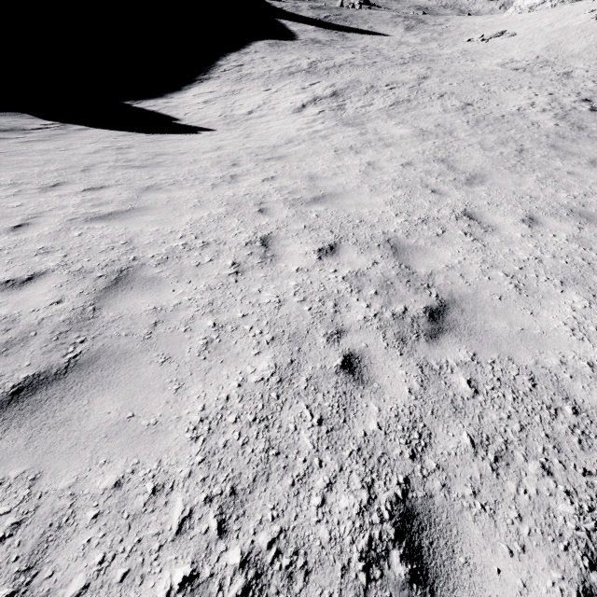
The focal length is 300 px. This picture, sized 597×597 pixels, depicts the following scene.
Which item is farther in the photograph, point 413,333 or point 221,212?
point 221,212

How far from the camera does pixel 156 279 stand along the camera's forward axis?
397 centimetres

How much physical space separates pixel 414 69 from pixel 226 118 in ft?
56.8

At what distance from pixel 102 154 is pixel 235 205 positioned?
691 cm

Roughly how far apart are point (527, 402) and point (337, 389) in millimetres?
1706

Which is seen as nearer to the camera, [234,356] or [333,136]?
[234,356]

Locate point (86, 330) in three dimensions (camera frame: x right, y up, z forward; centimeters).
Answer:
(-221, -34, 311)

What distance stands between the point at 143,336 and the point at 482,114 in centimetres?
1698

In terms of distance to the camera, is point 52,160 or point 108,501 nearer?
point 108,501

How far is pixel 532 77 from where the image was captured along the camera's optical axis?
2025cm

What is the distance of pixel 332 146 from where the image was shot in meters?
10.8

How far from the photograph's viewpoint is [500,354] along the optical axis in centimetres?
312

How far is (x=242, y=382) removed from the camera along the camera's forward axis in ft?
8.86

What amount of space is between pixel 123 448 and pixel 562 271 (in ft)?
18.9

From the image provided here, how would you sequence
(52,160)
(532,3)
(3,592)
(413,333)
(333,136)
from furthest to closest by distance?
(532,3) > (333,136) > (52,160) > (413,333) > (3,592)

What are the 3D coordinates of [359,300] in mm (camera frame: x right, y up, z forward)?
(765, -29, 3736)

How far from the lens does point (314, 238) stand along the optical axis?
16.8ft

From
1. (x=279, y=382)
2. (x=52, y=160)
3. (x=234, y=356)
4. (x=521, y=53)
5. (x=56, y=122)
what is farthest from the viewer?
(x=521, y=53)

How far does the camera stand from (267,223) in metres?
5.58

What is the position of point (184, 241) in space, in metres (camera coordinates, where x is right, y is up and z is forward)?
(-1.88, 0.94, 4.91)

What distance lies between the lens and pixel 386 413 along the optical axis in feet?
8.21

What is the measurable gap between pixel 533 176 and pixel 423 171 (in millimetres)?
2706

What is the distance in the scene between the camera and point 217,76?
2447 cm
